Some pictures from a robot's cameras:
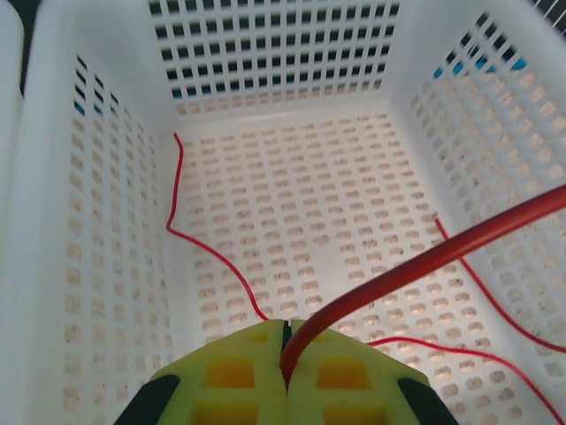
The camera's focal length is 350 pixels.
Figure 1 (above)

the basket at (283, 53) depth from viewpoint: 0.240 m.
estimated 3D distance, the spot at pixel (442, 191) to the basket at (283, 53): 0.150 m.
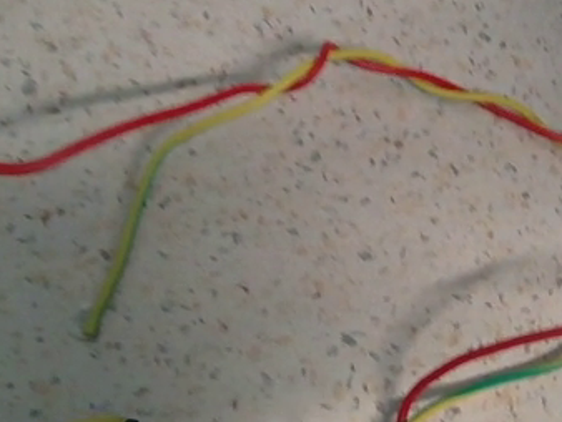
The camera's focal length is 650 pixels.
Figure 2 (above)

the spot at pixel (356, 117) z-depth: 0.212 m.
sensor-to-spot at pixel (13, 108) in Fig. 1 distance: 0.143 m.
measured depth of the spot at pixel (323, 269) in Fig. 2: 0.195 m.
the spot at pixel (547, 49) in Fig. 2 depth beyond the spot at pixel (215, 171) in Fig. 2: 0.037 m.
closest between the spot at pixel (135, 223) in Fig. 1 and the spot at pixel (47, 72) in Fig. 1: The spot at pixel (47, 72) in Fig. 1.
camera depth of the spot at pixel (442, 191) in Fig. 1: 0.247 m.
